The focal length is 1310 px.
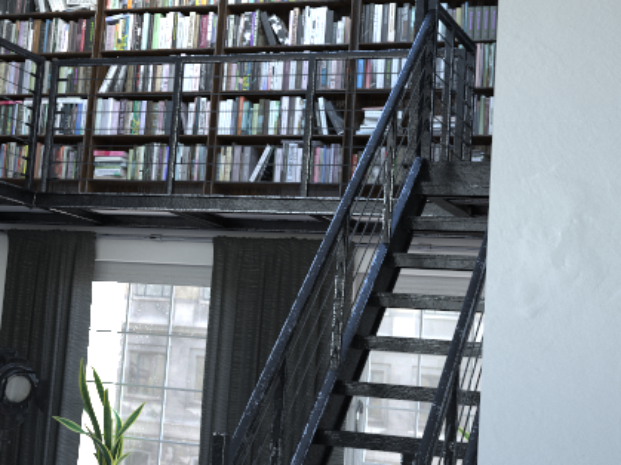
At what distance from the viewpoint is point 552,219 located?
3.15 m

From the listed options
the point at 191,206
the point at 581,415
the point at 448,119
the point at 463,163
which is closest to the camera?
the point at 581,415

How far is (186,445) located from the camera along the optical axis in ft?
27.9

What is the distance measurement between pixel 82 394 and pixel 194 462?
85 centimetres

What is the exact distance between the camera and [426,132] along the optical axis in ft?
19.5

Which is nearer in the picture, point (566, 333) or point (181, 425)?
point (566, 333)

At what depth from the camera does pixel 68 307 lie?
867 centimetres

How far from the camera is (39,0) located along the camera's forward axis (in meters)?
8.86

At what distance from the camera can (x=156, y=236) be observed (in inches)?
336

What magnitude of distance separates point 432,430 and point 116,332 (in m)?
5.19

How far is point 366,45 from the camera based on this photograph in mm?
8029

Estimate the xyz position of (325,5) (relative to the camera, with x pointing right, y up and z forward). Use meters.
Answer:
(0.09, 1.43, 8.23)

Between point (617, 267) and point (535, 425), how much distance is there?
0.41 metres

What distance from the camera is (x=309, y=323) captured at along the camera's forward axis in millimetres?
8075

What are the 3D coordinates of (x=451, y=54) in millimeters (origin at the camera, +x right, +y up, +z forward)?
(694, 887, 6560)

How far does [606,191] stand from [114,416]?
20.0 ft

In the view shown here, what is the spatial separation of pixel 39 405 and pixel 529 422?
5.35m

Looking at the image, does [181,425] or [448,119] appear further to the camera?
[181,425]

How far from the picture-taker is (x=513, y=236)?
3177 mm

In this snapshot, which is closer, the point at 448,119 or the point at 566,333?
the point at 566,333

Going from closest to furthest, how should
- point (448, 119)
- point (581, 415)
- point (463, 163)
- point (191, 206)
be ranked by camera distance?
point (581, 415) < point (463, 163) < point (448, 119) < point (191, 206)

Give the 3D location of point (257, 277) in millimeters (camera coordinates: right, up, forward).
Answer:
(-337, -282, 8269)

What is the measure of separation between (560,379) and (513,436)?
170 mm
